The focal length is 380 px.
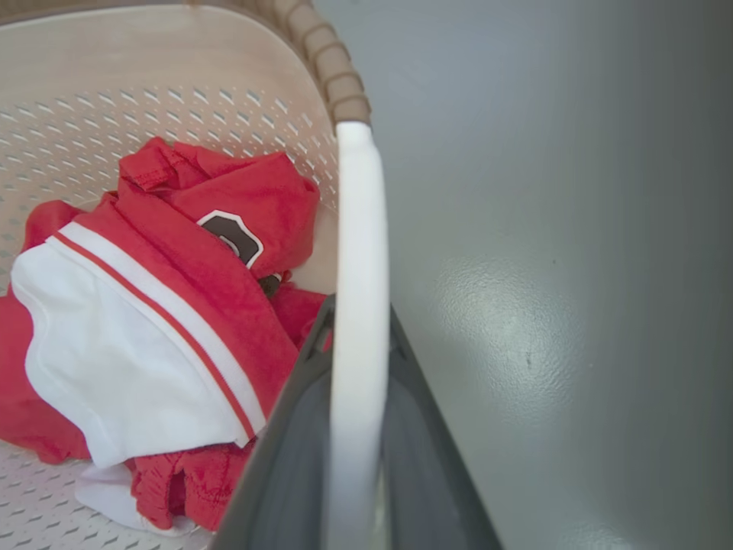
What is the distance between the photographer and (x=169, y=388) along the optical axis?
0.155 metres

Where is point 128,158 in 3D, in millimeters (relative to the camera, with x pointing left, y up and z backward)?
(121, 60, -181)

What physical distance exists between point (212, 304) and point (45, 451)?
14.3cm

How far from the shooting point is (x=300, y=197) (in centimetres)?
19.3

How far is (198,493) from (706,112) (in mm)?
339

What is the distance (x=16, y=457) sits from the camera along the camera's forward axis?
194mm

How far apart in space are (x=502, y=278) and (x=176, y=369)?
0.181 meters

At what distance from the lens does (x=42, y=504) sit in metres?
0.174

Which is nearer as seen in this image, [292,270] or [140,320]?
[140,320]

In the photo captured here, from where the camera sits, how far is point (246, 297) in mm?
170

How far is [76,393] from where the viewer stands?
0.550 feet

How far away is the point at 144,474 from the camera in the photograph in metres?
0.168

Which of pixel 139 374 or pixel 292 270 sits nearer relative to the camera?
pixel 139 374

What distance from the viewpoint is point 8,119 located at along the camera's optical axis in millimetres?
168

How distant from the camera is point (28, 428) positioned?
18.6cm

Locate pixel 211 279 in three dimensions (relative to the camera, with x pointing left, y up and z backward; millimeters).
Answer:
(71, -2, -167)

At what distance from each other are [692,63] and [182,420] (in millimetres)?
346

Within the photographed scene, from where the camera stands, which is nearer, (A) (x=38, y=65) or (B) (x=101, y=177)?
(A) (x=38, y=65)

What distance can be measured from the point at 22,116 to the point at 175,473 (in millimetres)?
190

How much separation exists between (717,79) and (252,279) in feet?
0.929

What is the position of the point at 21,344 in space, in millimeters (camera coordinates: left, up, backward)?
(180, -37, -178)
